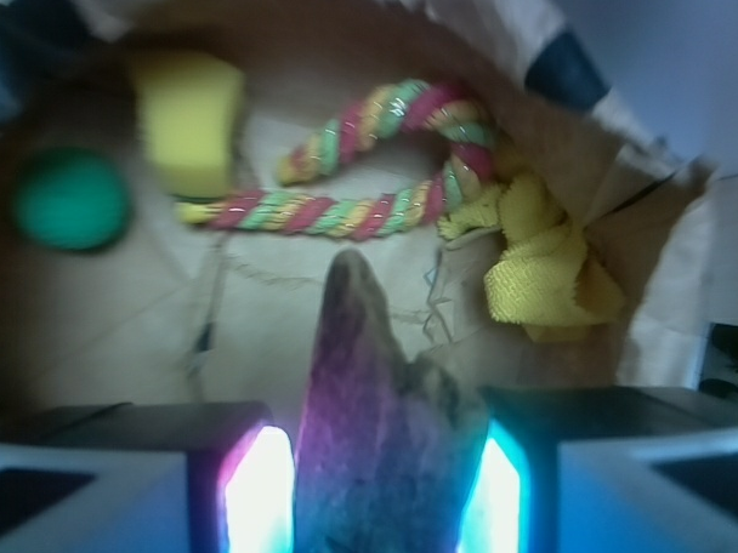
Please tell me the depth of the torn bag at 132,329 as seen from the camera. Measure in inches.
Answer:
Its depth is about 6.9 inches.
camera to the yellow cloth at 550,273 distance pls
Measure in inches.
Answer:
6.2 inches.
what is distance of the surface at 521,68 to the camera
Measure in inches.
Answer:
4.0 inches.
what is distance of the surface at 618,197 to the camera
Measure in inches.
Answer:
4.5 inches.
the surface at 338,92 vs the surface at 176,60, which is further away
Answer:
The surface at 338,92 sits farther back.
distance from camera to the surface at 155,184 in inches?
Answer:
The depth is 6.9 inches.
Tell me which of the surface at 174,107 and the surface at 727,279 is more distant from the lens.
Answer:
The surface at 727,279 is the more distant one.
